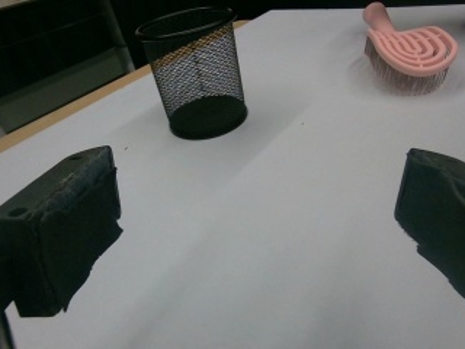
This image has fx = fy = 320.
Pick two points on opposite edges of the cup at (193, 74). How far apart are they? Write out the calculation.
Physical span: about 7.8 cm
Edge pixels: (157, 88), (237, 59)
Apparent span = sqrt((237 - 157)^2 + (88 - 59)^2) = 85 px
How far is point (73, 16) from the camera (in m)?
1.595
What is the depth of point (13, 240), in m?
0.064
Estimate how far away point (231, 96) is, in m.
0.295
